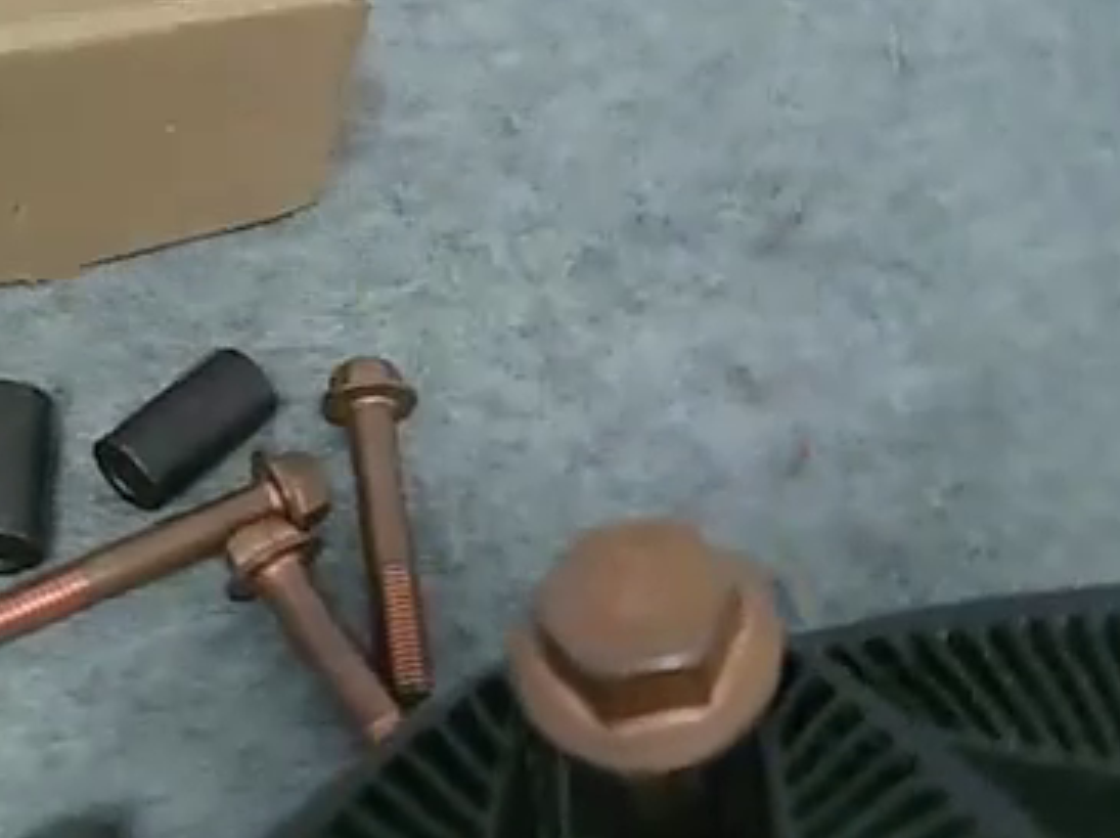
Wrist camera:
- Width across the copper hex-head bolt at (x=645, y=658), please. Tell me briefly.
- Roughly 20 mm.
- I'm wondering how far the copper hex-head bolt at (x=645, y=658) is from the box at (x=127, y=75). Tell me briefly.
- Somewhere around 212 mm.
